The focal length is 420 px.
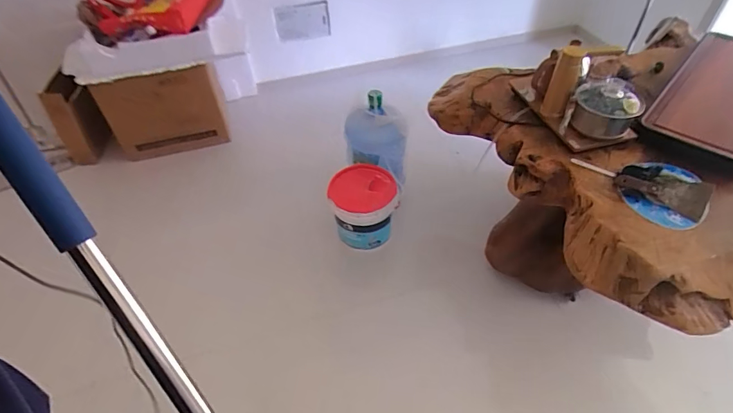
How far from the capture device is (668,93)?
131.9 centimetres

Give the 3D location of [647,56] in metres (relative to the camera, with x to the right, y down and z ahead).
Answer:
(1.051, -0.562, 1.583)

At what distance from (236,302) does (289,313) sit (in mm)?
303

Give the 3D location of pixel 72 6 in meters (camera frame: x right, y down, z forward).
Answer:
(-1.242, -0.843, 1.783)

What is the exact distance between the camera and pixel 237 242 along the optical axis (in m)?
2.393

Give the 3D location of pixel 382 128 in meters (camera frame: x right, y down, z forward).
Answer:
(0.065, -0.309, 1.669)

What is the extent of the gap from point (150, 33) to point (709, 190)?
195.5 cm

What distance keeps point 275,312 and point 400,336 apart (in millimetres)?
690

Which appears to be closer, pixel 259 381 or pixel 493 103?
pixel 493 103

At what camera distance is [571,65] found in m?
1.135

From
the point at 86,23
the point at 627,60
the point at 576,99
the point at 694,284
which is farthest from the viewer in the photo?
the point at 86,23

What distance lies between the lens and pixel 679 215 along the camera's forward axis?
101.9 cm

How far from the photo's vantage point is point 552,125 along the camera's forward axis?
4.112 ft

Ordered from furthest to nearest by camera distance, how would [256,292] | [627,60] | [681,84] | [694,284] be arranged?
1. [256,292]
2. [627,60]
3. [681,84]
4. [694,284]

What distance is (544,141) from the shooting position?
1212 millimetres

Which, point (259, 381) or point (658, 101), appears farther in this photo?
point (259, 381)

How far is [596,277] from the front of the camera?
102.2cm

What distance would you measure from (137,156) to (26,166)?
2.031 meters

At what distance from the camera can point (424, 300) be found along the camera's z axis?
1801mm

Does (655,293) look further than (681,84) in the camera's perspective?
No

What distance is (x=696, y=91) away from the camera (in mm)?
1409

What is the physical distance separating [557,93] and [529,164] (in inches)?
9.58

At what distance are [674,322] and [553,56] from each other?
74.1cm
